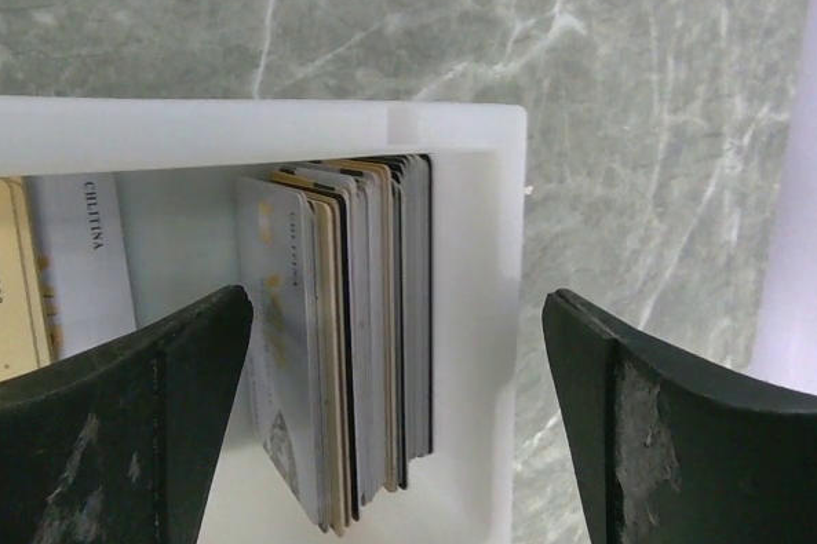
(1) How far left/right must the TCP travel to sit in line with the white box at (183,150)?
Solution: Left: 1.3 in
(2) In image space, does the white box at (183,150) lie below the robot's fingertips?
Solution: No
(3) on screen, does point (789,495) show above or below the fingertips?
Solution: Below
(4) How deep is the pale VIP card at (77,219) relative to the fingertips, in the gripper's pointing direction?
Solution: 0.5 in
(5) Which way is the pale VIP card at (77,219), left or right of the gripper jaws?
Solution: Left
